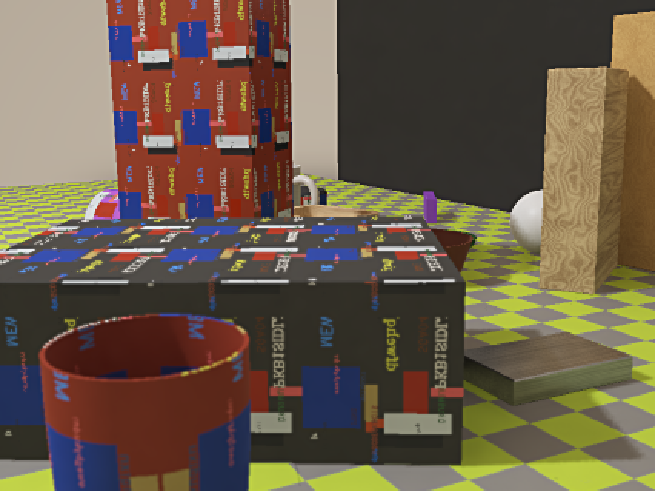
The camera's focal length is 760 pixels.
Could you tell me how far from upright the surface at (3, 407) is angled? 0 deg.
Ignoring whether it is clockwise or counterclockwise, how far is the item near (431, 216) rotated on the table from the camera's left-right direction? 86 deg.
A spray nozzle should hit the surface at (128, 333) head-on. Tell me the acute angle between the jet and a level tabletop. 0 deg.
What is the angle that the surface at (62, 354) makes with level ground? 90 deg.
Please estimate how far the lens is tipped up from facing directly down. 79 deg.
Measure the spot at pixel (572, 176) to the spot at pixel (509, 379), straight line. 27.4 cm.
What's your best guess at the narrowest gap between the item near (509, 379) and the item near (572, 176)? 16.0 cm.
